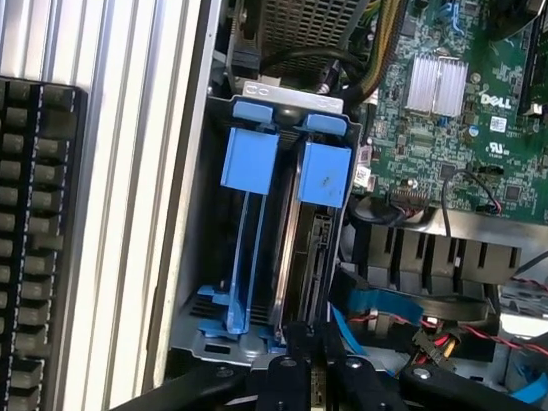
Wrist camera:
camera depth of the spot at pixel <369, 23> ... 29.0 centimetres
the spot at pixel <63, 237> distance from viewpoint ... 31.0 centimetres
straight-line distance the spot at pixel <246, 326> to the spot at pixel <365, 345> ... 7.5 centimetres
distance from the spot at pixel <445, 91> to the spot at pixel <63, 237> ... 32.1 centimetres
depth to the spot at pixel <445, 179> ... 30.6 centimetres
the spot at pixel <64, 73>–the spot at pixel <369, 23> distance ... 24.6 centimetres
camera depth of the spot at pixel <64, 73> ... 32.6 centimetres
